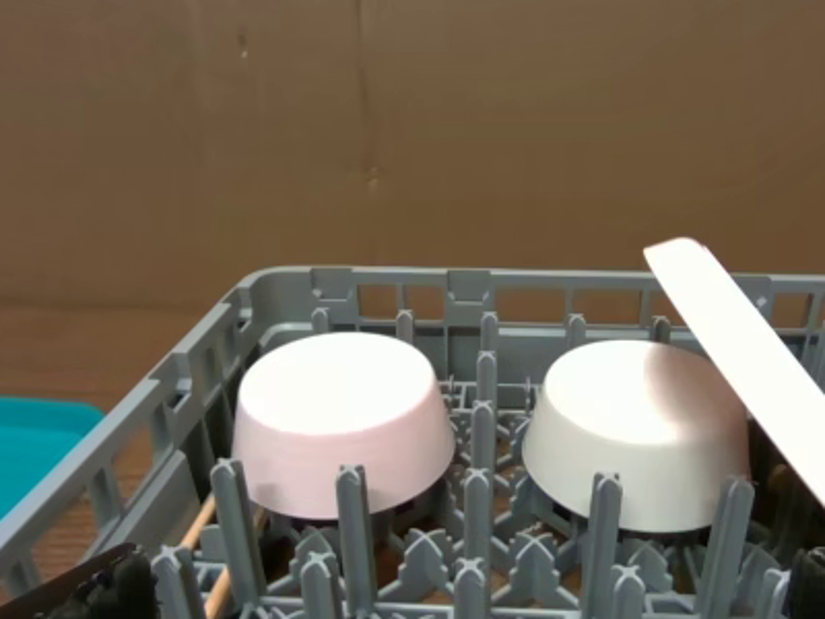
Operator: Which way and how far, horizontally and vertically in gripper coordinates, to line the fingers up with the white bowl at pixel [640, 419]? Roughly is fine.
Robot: 8 cm to the right, 9 cm down.
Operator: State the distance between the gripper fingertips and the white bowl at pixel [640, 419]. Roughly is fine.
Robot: 23 cm.
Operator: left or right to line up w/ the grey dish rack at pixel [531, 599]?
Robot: Right.
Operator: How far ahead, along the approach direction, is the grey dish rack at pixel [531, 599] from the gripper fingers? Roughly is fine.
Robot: 17 cm.
